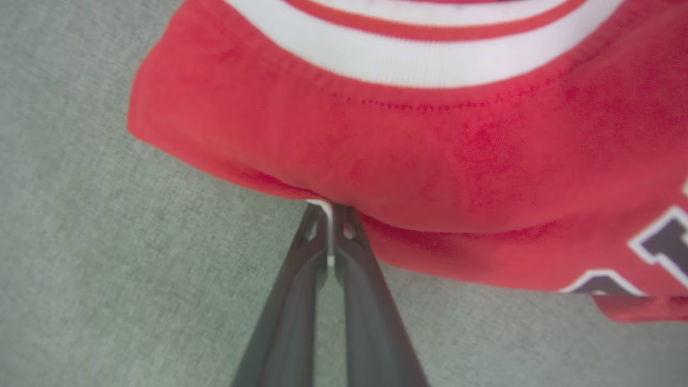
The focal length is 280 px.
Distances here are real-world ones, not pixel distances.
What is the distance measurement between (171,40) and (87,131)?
0.05m

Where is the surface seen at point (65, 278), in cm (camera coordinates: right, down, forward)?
(-10.9, 3.3, 10.5)

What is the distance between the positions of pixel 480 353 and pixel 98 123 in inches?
6.66

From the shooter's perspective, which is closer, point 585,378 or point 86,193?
point 86,193

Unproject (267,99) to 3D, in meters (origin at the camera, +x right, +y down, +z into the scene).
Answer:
(-0.025, -0.030, 0.089)

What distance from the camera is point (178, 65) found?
88mm

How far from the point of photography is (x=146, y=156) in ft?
0.32

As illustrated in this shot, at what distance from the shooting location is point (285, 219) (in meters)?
0.10

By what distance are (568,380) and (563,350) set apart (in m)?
0.02

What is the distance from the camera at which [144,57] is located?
9.2cm

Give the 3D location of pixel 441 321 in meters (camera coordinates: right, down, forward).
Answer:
(0.037, 0.049, 0.108)

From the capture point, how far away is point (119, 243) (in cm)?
10.2

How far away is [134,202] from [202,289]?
40mm

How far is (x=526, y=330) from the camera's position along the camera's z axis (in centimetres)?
11.1

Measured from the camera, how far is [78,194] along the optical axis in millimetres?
100

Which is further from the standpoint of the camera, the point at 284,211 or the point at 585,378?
the point at 585,378

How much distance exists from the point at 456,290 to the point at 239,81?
4.22 inches

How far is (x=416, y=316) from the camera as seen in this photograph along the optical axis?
0.11m

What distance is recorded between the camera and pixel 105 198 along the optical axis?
3.92 inches

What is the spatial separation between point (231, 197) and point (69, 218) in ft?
0.21
